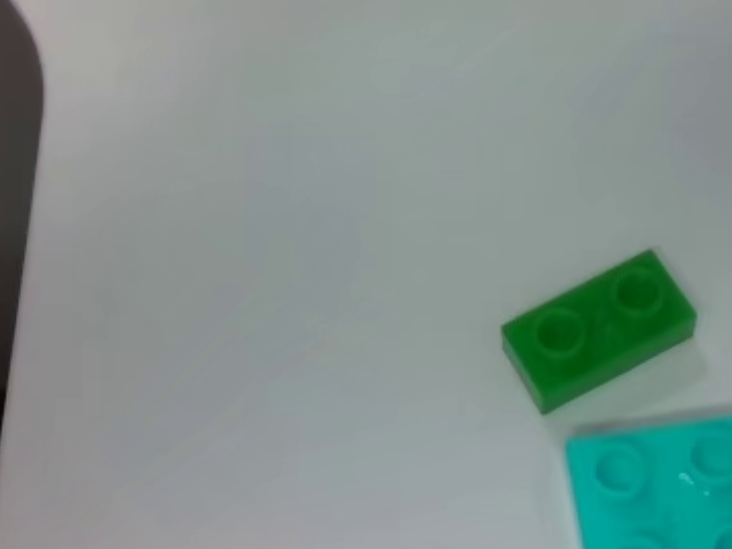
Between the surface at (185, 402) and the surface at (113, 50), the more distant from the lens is the surface at (113, 50).
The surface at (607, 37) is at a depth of 25.2 cm.
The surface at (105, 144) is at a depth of 25.9 cm.
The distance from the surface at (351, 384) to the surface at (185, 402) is 3.1 cm.
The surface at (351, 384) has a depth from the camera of 22.8 cm.
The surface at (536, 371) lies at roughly 21.5 cm from the camera.
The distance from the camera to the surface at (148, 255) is 24.6 cm.
